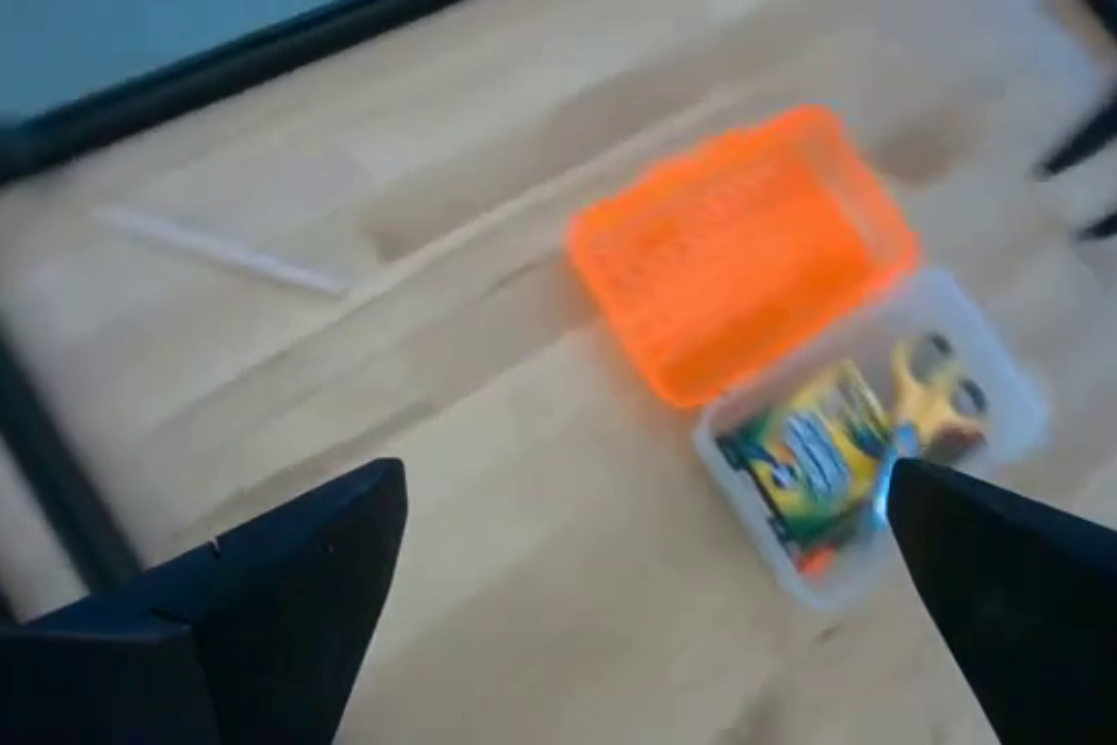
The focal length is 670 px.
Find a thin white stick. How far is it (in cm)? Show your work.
Position in the image: (164, 230)
Edges: (98, 210), (346, 291)
Apparent size = √((346 - 98)² + (291 - 210)²) = 261 px
Real size ≈ 14.4 cm
Depth = focal length · real size / apparent size = 670 · 14.4 / 261 = 37.0 cm
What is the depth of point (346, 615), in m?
0.087
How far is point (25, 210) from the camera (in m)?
0.368
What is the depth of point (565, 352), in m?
0.413
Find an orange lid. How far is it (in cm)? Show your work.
Position in the image: (756, 239)
Edges: (684, 153), (800, 342)
Apparent size = √((800 - 684)² + (342 - 153)²) = 222 px
Real size ≈ 14.3 cm
Depth = focal length · real size / apparent size = 670 · 14.3 / 222 = 43.2 cm
